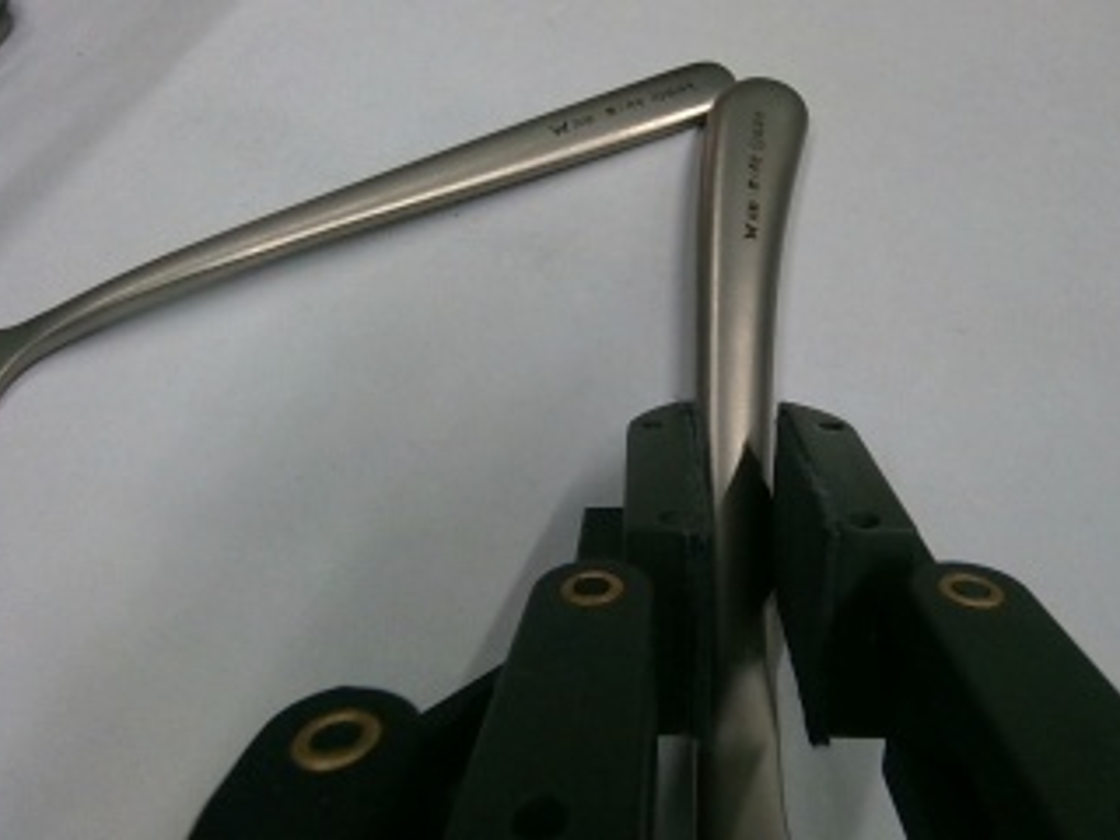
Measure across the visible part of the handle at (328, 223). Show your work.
Physical size ≈ 12.7 cm
Endpoints: (26, 332), (728, 80)
Size in the image = √((728 - 26)² + (332 - 80)²) = 746 px
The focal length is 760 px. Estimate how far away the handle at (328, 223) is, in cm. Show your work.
Depth = focal length × physical size / size in the image = 760 × 12.7 / 746 = 12.9 cm
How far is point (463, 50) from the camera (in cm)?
15.1
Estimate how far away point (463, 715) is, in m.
0.063
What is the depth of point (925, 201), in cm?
13.9
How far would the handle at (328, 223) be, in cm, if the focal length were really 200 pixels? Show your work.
Depth = focal length × physical size / size in the image = 200 × 12.7 / 746 = 3.4 cm
